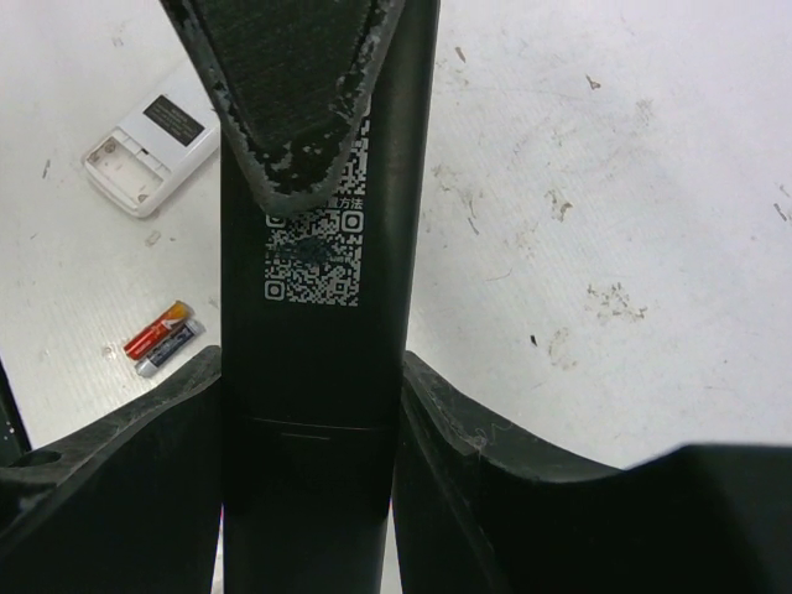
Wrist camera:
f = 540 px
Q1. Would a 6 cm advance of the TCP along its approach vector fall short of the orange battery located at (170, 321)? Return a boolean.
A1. true

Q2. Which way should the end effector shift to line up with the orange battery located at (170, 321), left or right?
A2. left

